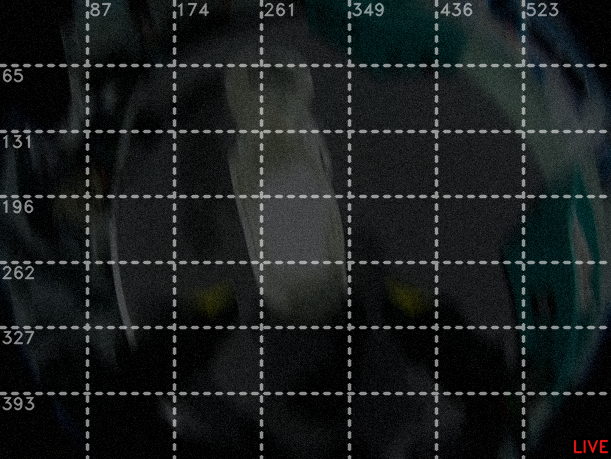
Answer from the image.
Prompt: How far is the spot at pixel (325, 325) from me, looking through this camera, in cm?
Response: About 20.8 cm

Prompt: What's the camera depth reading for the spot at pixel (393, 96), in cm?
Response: About 30.3 cm

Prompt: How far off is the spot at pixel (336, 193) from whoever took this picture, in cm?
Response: About 25.3 cm

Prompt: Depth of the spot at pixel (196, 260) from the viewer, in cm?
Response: About 24.0 cm

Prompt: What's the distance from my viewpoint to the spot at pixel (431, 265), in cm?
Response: About 21.7 cm

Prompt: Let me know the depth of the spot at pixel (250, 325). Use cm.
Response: About 21.3 cm

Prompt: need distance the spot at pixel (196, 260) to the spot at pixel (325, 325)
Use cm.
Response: About 18.6 cm

